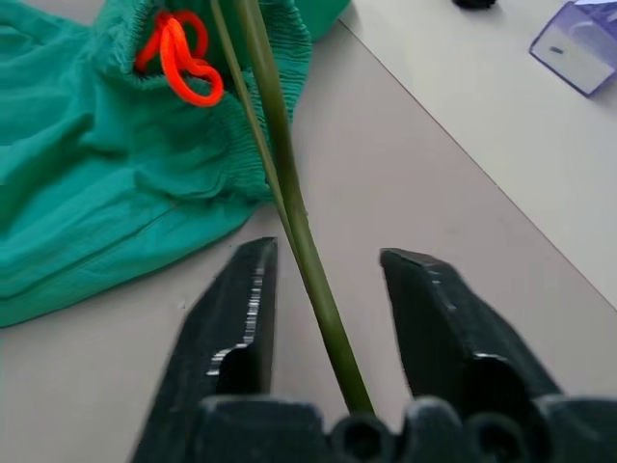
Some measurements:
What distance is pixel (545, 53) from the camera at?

17 inches

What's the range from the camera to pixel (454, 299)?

3 inches

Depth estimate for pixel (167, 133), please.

9 inches

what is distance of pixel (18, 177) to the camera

8 inches

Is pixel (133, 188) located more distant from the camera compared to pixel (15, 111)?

no

